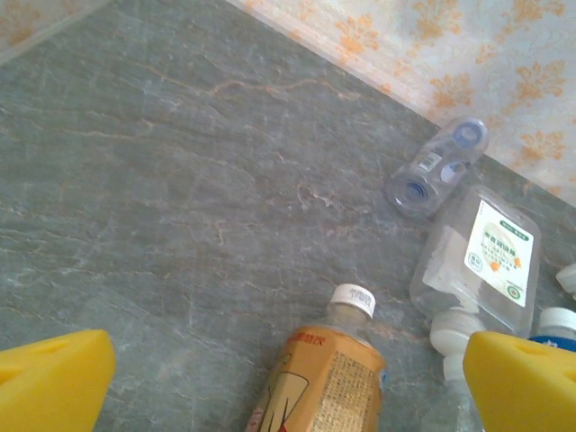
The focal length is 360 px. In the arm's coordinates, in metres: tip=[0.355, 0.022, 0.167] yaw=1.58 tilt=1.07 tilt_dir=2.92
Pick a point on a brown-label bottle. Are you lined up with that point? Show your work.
Brown-label bottle: at (328, 382)
Going straight down, the gripper lands at: (194, 402)
Error right in the image ≈ 0.059 m
Error up in the image ≈ 0.005 m
Image right, in the arm's axes = (cos(yaw), sin(yaw)) = (cos(1.58), sin(1.58)) = (-0.009, 1.000)
Image up, in the arm's axes = (-sin(yaw), cos(yaw)) = (-1.000, -0.009)
Move = error right × image right + error up × image up = 0.059 × (-0.009, 1.000) + 0.005 × (-1.000, -0.009) = (-0.006, 0.059) m
New position = tip + move = (0.355, 0.022) + (-0.006, 0.059) = (0.349, 0.081) m
Distance to move = √((-0.006)² + 0.059²) = 0.059 m
Lined up (within 0.02 m)? 0.059 ≥ 0.02, so no
